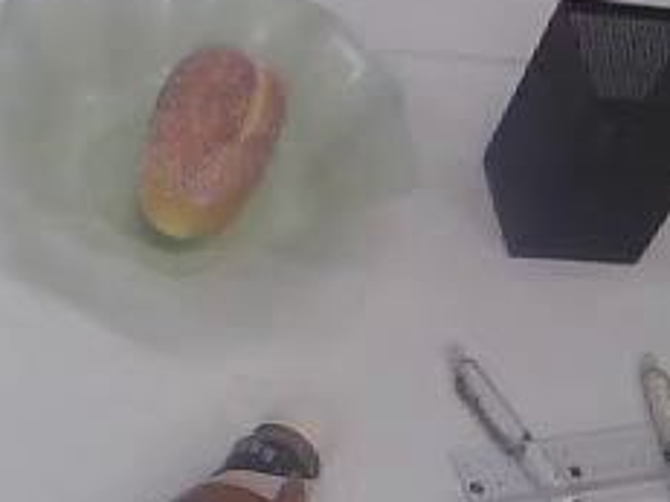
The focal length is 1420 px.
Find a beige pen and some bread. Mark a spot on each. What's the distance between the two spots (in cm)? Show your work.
Beige pen: at (659, 390), depth ≈ 68.4 cm
Bread: at (216, 126), depth ≈ 66.1 cm
Difference across the image ≈ 24.6 cm
Depth difference = 68.4 − 66.1 = 2.3 cm
Total distance = √(difference across the image² + depth difference²) = √(24.6² + 2.3²) = 24.7 cm
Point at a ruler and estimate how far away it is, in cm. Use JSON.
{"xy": [601, 459], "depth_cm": 65.5}
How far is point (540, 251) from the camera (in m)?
0.728
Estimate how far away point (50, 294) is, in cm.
65.9
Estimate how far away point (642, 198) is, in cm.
70.1
